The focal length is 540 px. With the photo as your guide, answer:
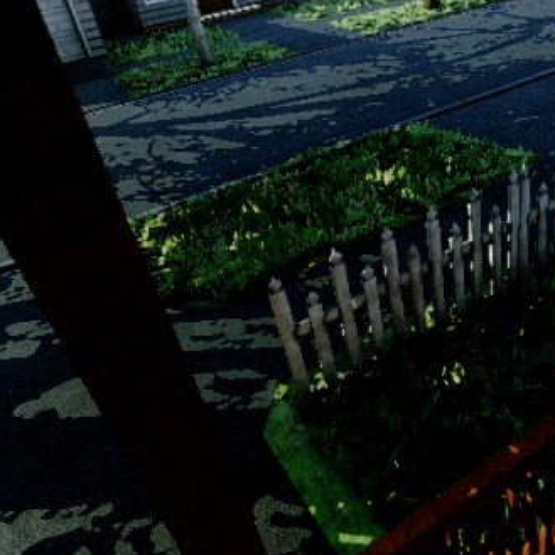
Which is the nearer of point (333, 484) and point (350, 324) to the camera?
point (333, 484)

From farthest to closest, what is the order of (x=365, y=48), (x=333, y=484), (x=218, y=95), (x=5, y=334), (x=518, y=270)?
(x=365, y=48)
(x=218, y=95)
(x=5, y=334)
(x=518, y=270)
(x=333, y=484)

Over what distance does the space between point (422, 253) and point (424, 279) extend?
1.39 feet

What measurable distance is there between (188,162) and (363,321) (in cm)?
544

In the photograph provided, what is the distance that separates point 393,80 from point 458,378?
28.5 ft

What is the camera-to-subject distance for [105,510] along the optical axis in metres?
3.53

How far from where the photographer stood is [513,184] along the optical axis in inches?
142

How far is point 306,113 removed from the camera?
991cm

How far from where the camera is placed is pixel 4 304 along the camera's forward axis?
617 centimetres

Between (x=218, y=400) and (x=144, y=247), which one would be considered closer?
(x=218, y=400)

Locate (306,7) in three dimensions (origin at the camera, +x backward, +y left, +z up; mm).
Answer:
(-20109, -1185, 10276)

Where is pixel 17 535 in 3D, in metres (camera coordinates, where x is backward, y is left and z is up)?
(-3.56, 1.49, -1.51)

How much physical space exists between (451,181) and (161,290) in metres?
3.34

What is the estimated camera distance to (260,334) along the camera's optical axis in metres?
4.60

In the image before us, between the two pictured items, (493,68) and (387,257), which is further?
(493,68)

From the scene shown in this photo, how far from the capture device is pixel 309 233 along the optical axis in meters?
5.42

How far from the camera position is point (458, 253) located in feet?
12.0

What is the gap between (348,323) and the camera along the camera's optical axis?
3.51m

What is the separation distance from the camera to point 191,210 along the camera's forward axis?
709 centimetres

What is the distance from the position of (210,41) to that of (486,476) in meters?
18.7

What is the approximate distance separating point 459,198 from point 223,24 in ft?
57.0

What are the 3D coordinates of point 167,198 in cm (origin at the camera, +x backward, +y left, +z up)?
(-789, 147, 114)

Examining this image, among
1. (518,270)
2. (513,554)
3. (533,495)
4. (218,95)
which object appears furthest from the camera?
(218,95)
